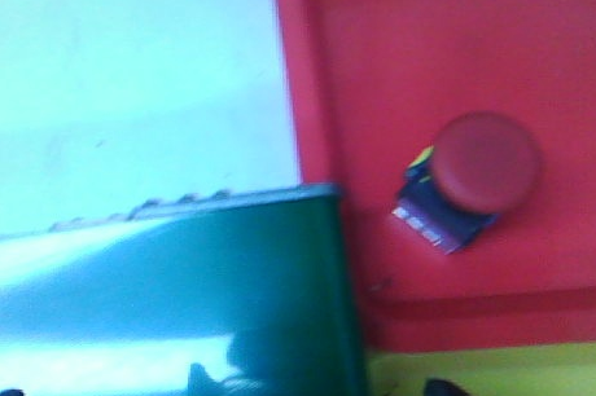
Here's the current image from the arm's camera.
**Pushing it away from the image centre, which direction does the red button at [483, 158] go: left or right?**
right

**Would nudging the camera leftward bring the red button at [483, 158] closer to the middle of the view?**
no

